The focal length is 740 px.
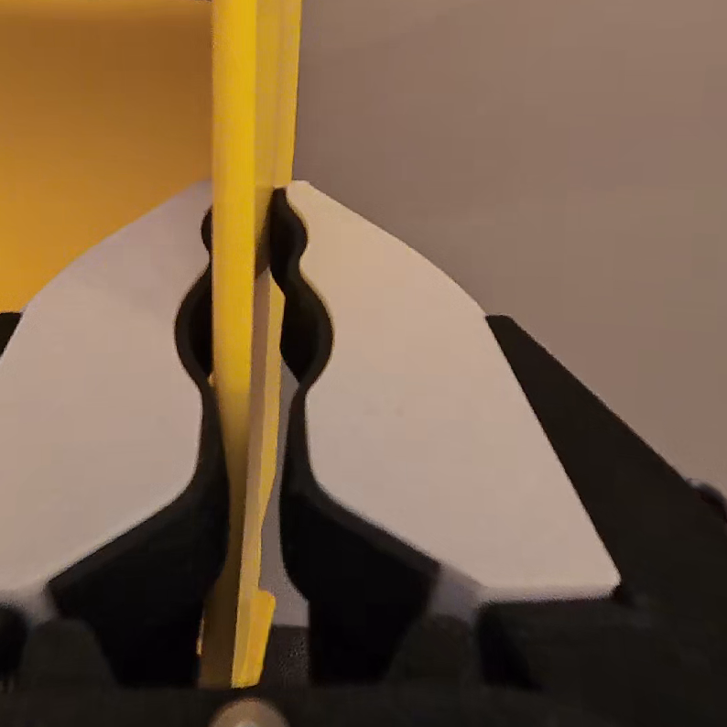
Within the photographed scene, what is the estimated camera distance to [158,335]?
0.090 meters

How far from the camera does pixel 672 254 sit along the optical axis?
296mm

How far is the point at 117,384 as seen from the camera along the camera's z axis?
0.275ft

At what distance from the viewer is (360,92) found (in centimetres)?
28.0

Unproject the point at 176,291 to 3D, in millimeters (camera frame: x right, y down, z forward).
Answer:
(-26, -11, 97)

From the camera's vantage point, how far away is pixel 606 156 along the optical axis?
282 millimetres

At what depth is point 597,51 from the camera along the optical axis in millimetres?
267

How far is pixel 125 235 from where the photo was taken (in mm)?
106

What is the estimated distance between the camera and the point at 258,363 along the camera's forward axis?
0.132 metres

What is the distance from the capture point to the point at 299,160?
0.292 meters
